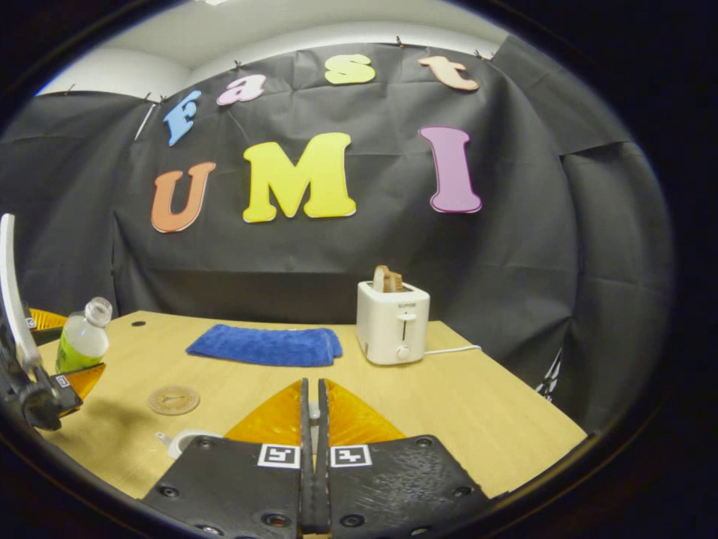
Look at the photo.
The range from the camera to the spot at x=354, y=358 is five hundred six millimetres.
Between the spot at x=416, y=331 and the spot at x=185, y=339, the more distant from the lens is the spot at x=185, y=339.
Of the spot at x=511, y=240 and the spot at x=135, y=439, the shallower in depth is the spot at x=135, y=439.
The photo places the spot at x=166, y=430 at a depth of one hundred eighty-four millimetres.
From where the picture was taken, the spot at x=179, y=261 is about seven hundred seventeen millimetres away.
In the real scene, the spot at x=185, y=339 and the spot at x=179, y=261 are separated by three hundred sixty-three millimetres, point to point.
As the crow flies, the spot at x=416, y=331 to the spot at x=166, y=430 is four hundred sixty-six millimetres.
